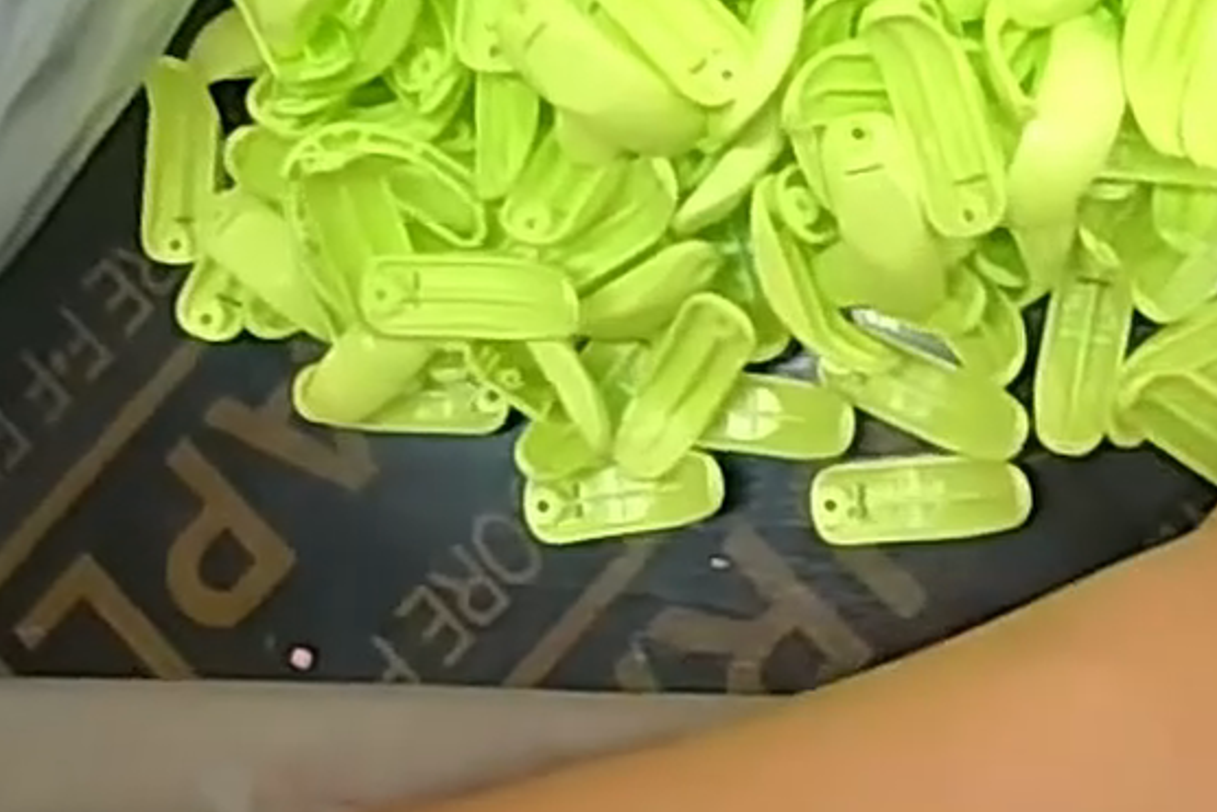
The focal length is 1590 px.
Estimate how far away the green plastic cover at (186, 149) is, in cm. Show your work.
Endpoints: (184, 60), (178, 264)
Physical span ≈ 4.2 cm
Apparent span = √((184 − 178)² + (264 − 60)²) = 204 px
Depth = focal length × physical span ÷ apparent span = 1590 × 4.2 ÷ 204 = 32.7 cm
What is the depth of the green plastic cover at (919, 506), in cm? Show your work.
Endpoints: (808, 507), (1031, 491)
Physical span ≈ 4.2 cm
Apparent span = √((1031 − 808)² + (507 − 491)²) = 224 px
Depth = focal length × physical span ÷ apparent span = 1590 × 4.2 ÷ 224 = 29.8 cm
